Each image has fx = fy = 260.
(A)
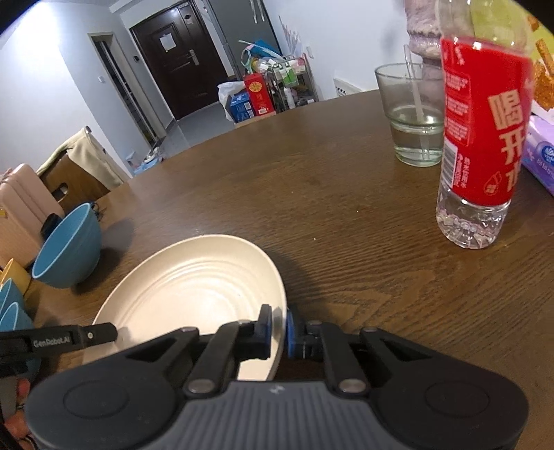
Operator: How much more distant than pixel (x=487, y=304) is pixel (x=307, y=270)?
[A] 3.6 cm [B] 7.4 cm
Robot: [B] 7.4 cm
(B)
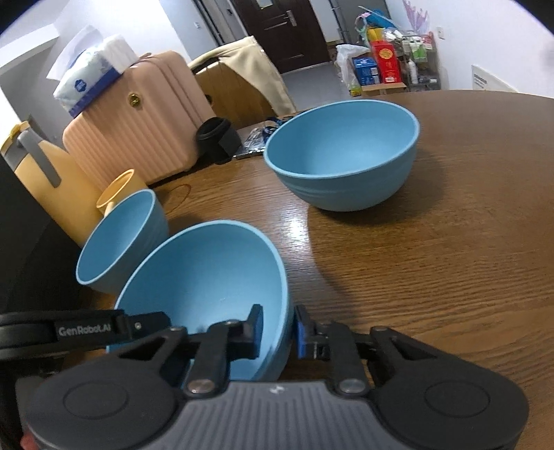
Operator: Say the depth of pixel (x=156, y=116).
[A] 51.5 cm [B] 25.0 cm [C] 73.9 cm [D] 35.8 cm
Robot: [D] 35.8 cm
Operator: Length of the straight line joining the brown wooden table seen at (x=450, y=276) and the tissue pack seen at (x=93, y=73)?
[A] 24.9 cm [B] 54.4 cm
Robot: [B] 54.4 cm
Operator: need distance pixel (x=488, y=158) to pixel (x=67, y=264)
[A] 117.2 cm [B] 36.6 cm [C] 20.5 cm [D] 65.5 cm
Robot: [D] 65.5 cm
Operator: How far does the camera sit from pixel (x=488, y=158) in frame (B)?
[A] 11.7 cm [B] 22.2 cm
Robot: [B] 22.2 cm
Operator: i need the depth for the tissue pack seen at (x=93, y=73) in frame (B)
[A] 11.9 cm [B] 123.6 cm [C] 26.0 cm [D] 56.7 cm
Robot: [C] 26.0 cm
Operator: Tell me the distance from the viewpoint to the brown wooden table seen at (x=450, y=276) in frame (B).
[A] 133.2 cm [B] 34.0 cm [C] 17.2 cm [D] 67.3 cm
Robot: [C] 17.2 cm
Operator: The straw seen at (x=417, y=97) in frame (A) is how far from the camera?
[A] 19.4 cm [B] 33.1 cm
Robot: [A] 19.4 cm
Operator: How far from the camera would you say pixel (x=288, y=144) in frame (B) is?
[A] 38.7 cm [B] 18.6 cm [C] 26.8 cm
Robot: [C] 26.8 cm
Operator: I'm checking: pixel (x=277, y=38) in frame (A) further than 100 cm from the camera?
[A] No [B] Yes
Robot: [B] Yes
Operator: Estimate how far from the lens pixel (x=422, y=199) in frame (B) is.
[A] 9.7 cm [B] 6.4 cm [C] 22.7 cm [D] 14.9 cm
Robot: [C] 22.7 cm
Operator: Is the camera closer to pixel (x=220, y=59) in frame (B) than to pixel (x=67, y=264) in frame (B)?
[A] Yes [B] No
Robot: [B] No
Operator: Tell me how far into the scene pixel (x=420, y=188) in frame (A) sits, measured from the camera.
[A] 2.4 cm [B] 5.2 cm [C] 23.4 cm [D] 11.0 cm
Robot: [C] 23.4 cm
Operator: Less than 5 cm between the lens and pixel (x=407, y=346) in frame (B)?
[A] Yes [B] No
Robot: [B] No
